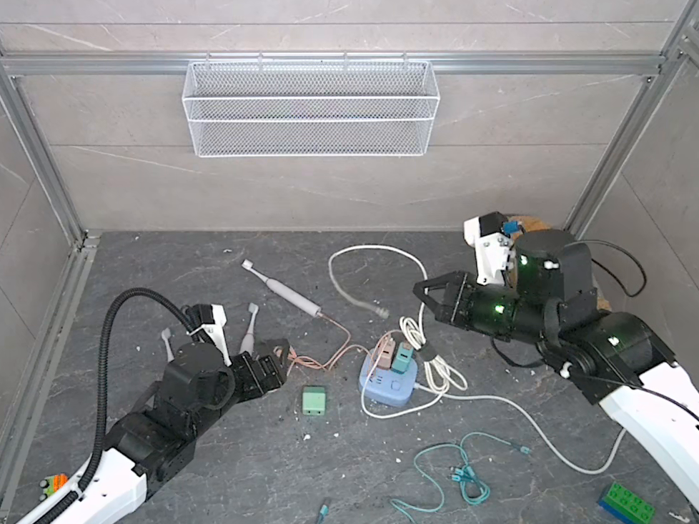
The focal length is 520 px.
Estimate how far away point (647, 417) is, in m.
0.454
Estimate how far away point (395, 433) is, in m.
0.922
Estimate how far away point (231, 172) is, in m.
1.154
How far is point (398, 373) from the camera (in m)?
0.955
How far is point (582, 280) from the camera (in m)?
0.513
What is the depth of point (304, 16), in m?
0.886
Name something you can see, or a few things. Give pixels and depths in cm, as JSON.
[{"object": "white wire mesh basket", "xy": [344, 116], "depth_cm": 90.0}, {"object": "green charging cable", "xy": [502, 439], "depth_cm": 91.3}]
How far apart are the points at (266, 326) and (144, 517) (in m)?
0.409
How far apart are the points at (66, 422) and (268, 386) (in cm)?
45.7
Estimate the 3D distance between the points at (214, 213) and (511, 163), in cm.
67.4
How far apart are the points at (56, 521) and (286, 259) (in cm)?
78.4
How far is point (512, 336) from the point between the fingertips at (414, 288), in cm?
15.8
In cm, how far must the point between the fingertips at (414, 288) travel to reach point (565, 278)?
23.0
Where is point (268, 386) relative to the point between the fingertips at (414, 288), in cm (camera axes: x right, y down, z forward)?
-19.9, 13.4, 0.2
